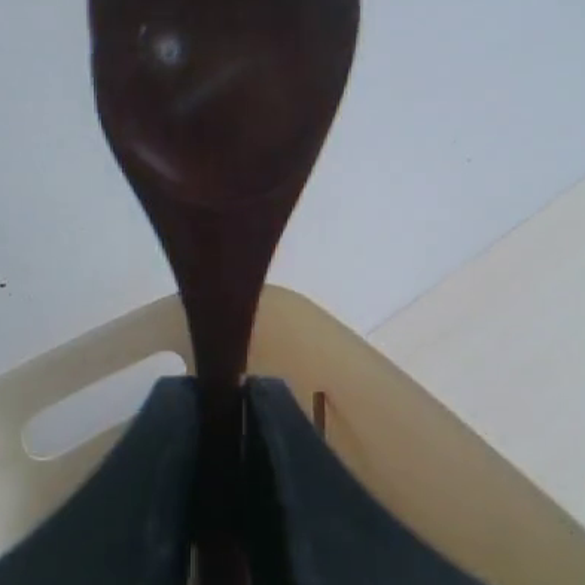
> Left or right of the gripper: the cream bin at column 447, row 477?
right
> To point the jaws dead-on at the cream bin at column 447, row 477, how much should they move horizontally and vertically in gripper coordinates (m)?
right 0.074m / down 0.090m
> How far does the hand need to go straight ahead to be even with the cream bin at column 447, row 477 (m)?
0.101m
